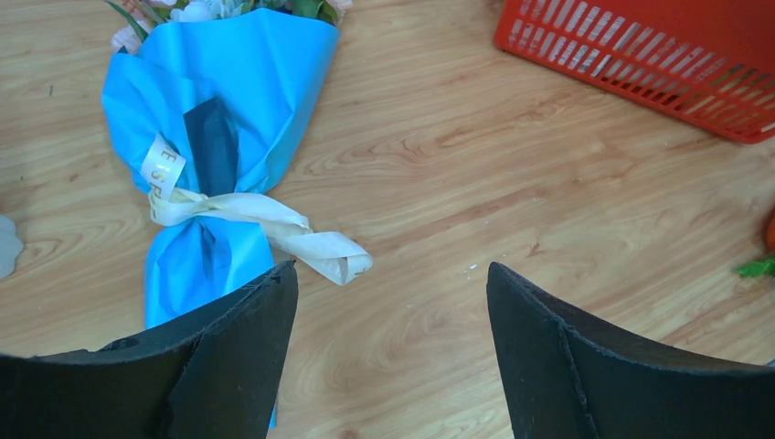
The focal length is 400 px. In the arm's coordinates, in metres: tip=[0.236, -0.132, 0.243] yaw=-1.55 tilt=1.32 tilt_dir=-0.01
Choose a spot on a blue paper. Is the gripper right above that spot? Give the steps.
Blue paper: pixel (249, 59)
Going straight down, the gripper lands at: (360, 348)
Gap right in the image ≈ -0.120 m
Gap up in the image ≈ 0.247 m
Image right, in the arm's axes = (cos(yaw), sin(yaw)) = (cos(-1.55), sin(-1.55)) = (0.021, -1.000)
Image up, in the arm's axes = (-sin(yaw), cos(yaw)) = (1.000, 0.021)
Move = gap right * image right + gap up * image up = -0.120 * (0.021, -1.000) + 0.247 * (1.000, 0.021) = (0.244, 0.125) m
Goal = tip + move = (0.236, -0.132) + (0.244, 0.125) = (0.480, -0.007) m
Distance to move = sqrt(0.244^2 + 0.125^2) = 0.274 m
Lined up (within 0.02 m)? 0.274 >= 0.02, so no
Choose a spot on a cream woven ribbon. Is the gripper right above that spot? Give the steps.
Cream woven ribbon: pixel (326, 251)
Going straight down, the gripper lands at: (360, 348)
Gap right in the image ≈ -0.035 m
Gap up in the image ≈ 0.078 m
Image right, in the arm's axes = (cos(yaw), sin(yaw)) = (cos(-1.55), sin(-1.55)) = (0.021, -1.000)
Image up, in the arm's axes = (-sin(yaw), cos(yaw)) = (1.000, 0.021)
Move = gap right * image right + gap up * image up = -0.035 * (0.021, -1.000) + 0.078 * (1.000, 0.021) = (0.077, 0.037) m
Goal = tip + move = (0.236, -0.132) + (0.077, 0.037) = (0.313, -0.095) m
Distance to move = sqrt(0.077^2 + 0.037^2) = 0.085 m
Lined up (within 0.02 m)? 0.085 >= 0.02, so no
